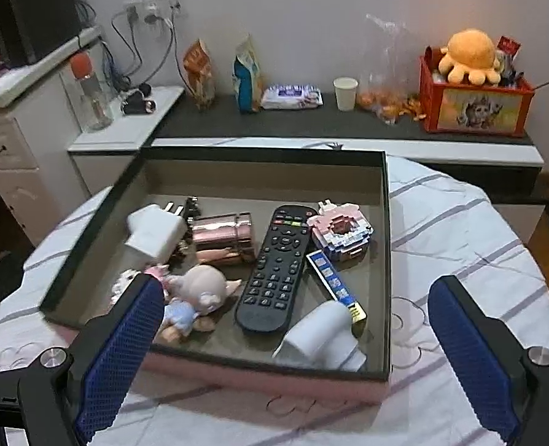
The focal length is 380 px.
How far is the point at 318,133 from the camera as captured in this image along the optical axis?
105.8cm

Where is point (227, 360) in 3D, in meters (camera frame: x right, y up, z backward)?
(-0.031, -0.091, -0.237)

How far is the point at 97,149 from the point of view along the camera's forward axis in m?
1.083

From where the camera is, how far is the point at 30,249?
56.09 inches

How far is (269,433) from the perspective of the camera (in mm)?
248

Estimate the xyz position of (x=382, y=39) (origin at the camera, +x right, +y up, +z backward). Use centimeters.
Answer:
(30.6, 51.6, -95.1)

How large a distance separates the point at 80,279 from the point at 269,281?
0.591ft

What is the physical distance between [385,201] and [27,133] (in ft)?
3.421

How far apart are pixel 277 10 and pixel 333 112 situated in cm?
37.2

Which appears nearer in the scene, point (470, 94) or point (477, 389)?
point (477, 389)

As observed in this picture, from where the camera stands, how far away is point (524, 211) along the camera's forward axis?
97.2 cm

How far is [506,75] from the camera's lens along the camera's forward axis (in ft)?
2.953

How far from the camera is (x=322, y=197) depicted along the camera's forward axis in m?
0.406

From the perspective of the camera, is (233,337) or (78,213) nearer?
(233,337)

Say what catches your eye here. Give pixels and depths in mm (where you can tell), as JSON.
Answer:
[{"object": "white charger", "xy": [157, 230], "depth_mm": 349}, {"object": "black remote", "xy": [277, 269], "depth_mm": 327}, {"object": "shallow dark-rimmed box", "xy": [381, 253]}, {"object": "rose-gold cylinder", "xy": [225, 235], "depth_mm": 331}, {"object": "pig doll", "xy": [197, 297], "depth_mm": 298}]

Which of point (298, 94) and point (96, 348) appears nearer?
point (96, 348)

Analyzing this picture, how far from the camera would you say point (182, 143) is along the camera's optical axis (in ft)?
3.593

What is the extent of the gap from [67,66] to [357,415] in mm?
1263
